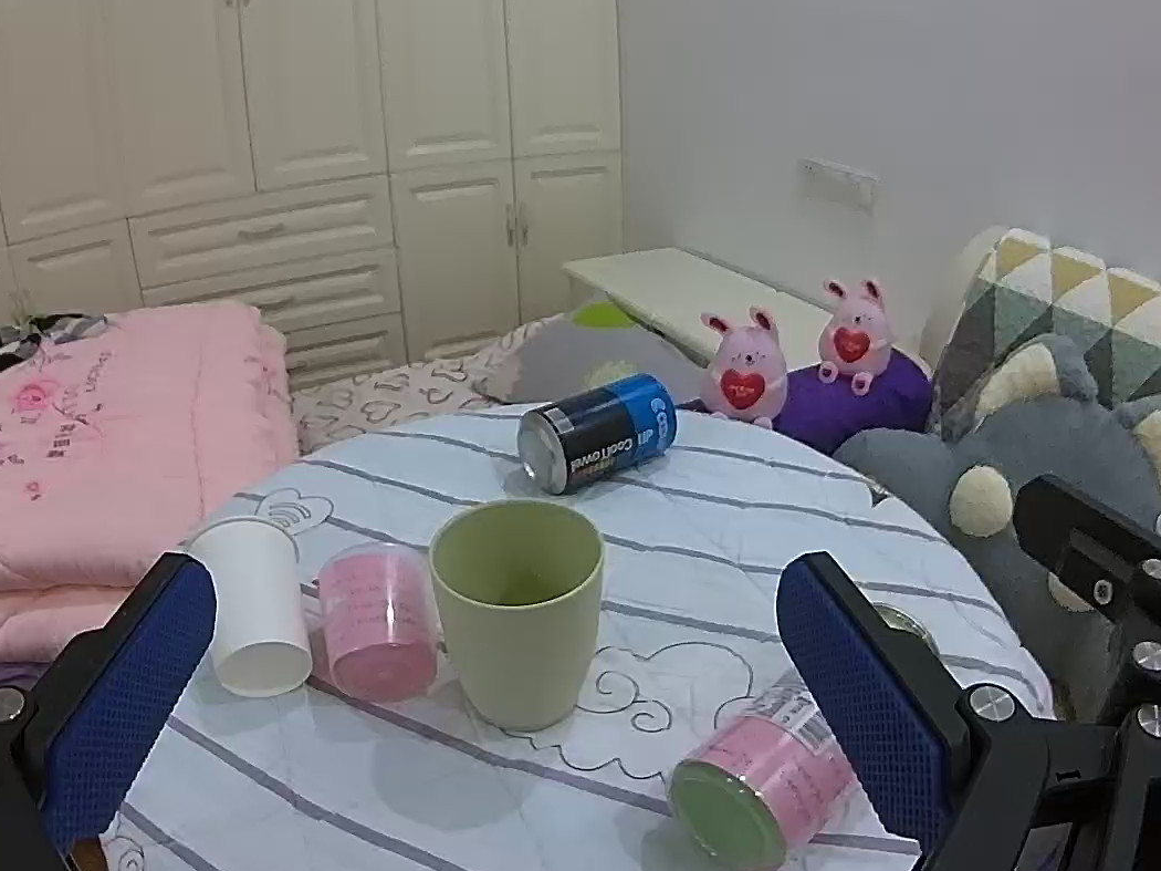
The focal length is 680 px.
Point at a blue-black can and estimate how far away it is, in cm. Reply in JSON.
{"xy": [602, 432], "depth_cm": 48.2}
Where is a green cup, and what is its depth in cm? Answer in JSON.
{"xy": [519, 614], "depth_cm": 26.2}
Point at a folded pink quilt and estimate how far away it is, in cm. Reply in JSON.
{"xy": [32, 476], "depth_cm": 80.3}
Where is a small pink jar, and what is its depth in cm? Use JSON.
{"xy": [377, 620], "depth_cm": 31.6}
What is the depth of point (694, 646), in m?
0.346
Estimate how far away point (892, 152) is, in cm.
117.2
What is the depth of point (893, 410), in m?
0.877
